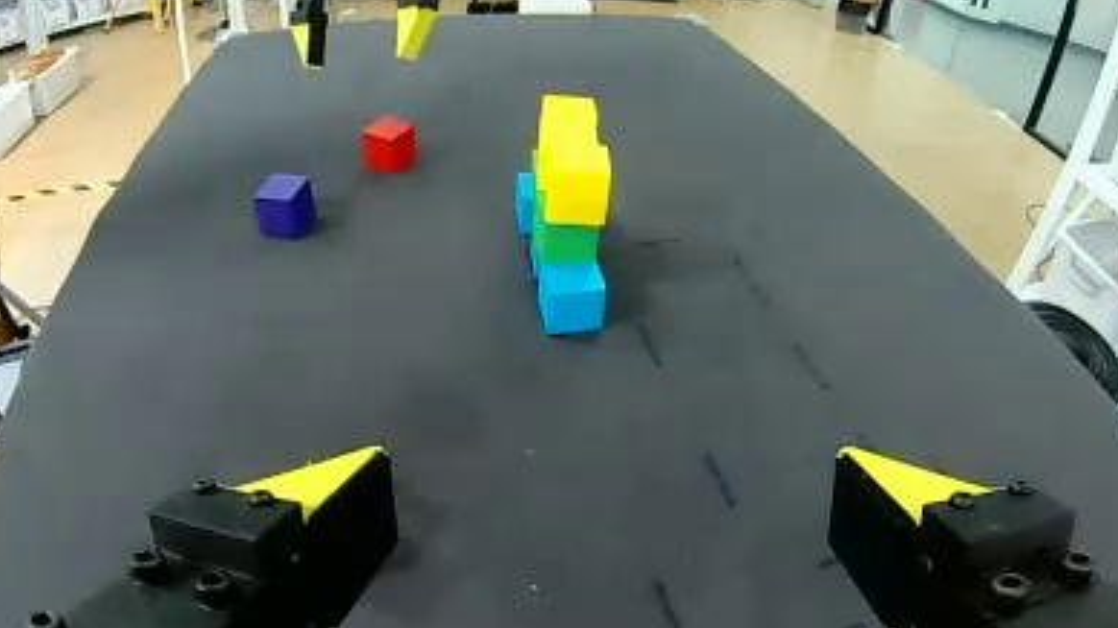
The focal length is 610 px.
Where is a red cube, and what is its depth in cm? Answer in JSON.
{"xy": [390, 142], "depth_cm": 41.4}
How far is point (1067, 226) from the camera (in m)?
1.333
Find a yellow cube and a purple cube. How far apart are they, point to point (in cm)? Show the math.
Yellow cube: at (574, 171), depth: about 28.9 cm
Purple cube: at (286, 200), depth: about 33.7 cm
Gap in the image plane: about 19.0 cm
Depth gap = 33.7 - 28.9 = 4.8 cm
Straight-line distance = sqrt(gap in the image plane^2 + depth gap^2) = sqrt(19.0^2 + 4.8^2) = 19.6 cm
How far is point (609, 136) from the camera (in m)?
0.516
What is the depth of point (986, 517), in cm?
6.4
